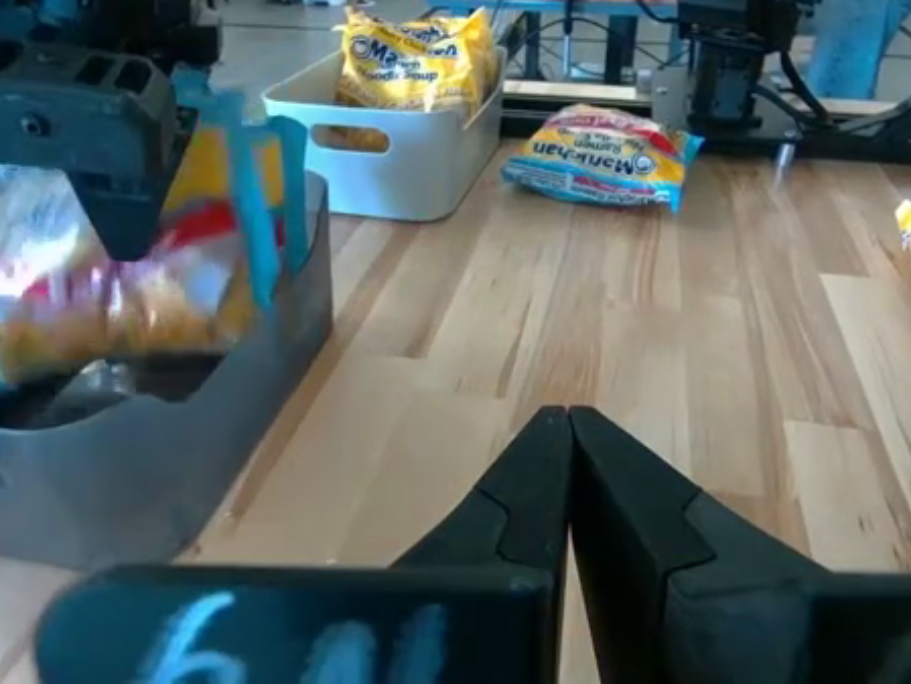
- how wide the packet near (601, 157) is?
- 11.8 cm
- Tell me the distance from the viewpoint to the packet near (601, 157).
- 48.5 cm
